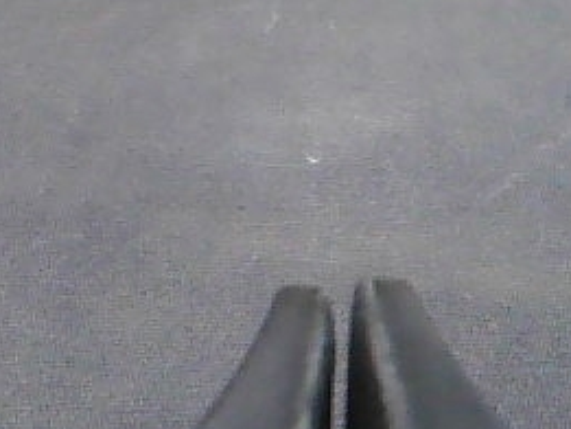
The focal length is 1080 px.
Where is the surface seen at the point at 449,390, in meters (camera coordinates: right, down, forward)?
(0.014, 0.015, 0.095)

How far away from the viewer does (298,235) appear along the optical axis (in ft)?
1.424

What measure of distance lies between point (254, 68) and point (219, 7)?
95mm

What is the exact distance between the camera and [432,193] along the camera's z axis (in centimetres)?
45.5

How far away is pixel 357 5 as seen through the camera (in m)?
0.644

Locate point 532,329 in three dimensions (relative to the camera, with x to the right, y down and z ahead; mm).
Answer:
(86, 40, 379)

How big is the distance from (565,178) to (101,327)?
20.4cm

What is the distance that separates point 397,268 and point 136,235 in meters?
0.106

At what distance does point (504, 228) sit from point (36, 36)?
0.317 m

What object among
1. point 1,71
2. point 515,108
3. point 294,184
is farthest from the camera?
point 1,71

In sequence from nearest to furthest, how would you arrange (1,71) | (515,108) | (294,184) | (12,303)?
(12,303) < (294,184) < (515,108) < (1,71)

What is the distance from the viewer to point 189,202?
45.9 centimetres

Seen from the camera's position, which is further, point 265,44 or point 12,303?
point 265,44

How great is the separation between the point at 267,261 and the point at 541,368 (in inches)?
4.45

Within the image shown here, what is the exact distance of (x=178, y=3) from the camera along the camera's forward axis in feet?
2.159

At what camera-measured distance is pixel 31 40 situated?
614 millimetres

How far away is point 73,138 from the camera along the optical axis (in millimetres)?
512

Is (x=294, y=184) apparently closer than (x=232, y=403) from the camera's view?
No

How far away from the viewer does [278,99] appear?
538mm

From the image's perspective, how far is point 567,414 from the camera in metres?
0.344

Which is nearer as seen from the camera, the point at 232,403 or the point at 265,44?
the point at 232,403

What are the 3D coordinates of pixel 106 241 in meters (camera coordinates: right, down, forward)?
(-0.070, 0.010, 0.438)

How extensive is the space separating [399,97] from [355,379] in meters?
0.432
